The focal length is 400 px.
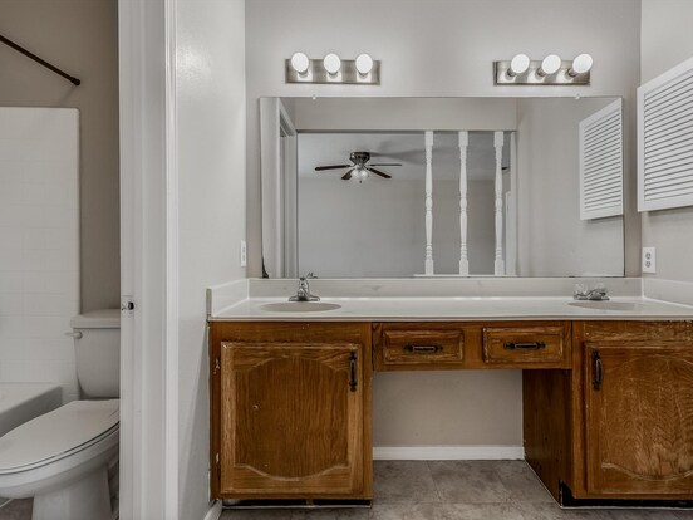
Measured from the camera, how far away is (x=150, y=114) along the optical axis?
130 centimetres

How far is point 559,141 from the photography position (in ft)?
7.04

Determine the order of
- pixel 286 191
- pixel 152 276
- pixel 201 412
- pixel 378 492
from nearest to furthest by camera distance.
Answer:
pixel 152 276, pixel 201 412, pixel 378 492, pixel 286 191

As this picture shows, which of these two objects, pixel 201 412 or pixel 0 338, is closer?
pixel 201 412

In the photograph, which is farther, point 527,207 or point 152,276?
point 527,207

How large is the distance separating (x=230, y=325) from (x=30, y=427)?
2.82 ft

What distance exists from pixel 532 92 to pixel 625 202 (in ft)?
2.54

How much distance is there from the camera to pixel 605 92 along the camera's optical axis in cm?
214

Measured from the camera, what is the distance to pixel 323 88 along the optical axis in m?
2.17

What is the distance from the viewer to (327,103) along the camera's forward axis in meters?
2.16

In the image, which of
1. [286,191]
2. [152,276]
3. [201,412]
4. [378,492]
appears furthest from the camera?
[286,191]

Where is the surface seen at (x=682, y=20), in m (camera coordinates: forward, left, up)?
(1.81, -1.55, 1.11)

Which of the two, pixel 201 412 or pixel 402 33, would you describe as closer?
pixel 201 412

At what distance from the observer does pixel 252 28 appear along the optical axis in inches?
85.2

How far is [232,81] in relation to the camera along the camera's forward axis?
6.46 ft

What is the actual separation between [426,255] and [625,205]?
43.4 inches

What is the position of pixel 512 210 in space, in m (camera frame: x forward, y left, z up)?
(2.11, -0.88, 0.26)

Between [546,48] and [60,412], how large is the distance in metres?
2.92

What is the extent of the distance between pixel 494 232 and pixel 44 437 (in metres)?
2.14

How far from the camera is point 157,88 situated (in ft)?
4.25

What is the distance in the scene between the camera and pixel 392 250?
2.16 m

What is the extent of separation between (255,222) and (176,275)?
0.90 metres

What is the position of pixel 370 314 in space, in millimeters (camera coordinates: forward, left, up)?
(1648, -102, -223)
